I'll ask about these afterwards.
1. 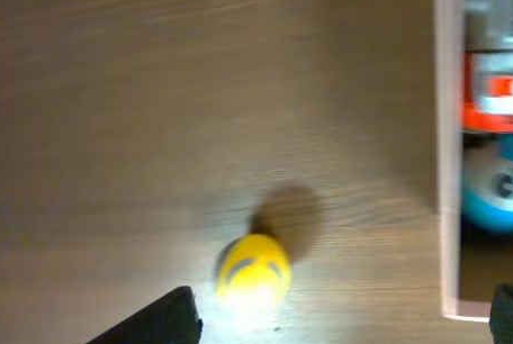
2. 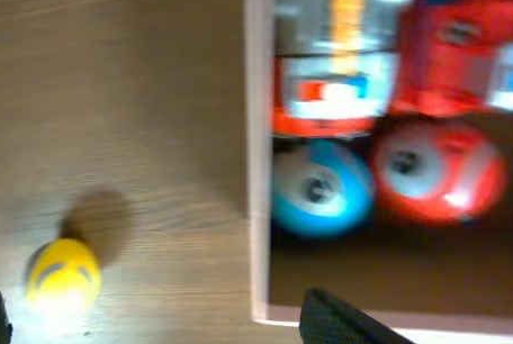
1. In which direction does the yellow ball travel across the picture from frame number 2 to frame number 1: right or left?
right
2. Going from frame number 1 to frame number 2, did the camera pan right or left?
right
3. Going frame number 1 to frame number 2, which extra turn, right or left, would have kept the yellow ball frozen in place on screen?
left
